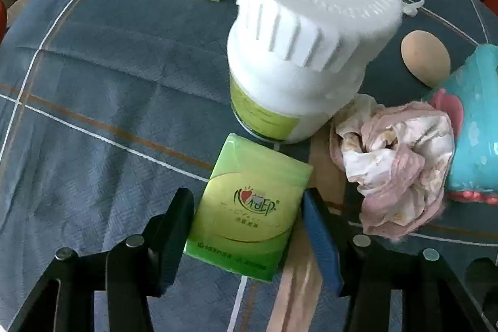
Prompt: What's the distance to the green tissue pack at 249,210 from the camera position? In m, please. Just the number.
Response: 0.110

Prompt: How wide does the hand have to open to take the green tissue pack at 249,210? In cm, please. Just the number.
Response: 4.5

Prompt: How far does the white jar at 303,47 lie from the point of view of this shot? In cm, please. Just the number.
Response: 5.8

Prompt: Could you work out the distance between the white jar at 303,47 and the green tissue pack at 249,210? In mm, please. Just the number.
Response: 78

